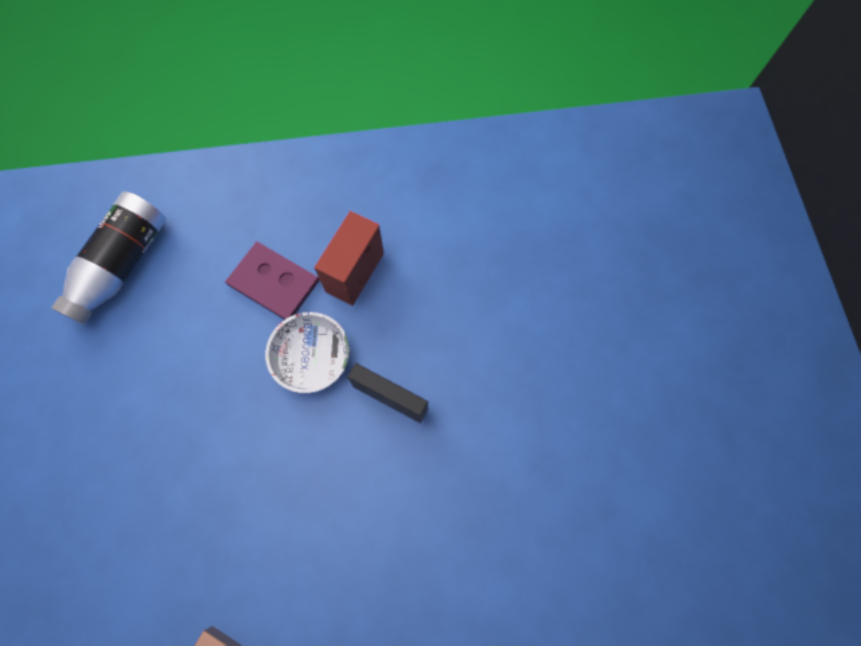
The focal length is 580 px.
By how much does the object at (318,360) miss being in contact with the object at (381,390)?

about 1.1 centimetres

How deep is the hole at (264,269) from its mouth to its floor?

about 0.4 centimetres

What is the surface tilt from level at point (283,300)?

about 0°

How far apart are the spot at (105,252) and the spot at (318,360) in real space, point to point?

about 21.6 centimetres

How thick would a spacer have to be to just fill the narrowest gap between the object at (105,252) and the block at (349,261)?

about 17.3 centimetres

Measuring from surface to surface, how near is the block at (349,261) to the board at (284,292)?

about 1.1 centimetres

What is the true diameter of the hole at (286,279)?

about 1.5 centimetres

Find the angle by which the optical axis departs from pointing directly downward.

about 18°

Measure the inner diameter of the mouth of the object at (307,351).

about 7.0 centimetres

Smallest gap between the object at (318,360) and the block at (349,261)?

about 2.4 centimetres

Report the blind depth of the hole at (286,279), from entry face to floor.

about 0.4 centimetres

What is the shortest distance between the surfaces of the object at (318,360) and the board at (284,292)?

about 0.5 centimetres

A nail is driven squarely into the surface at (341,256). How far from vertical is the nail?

about 0°

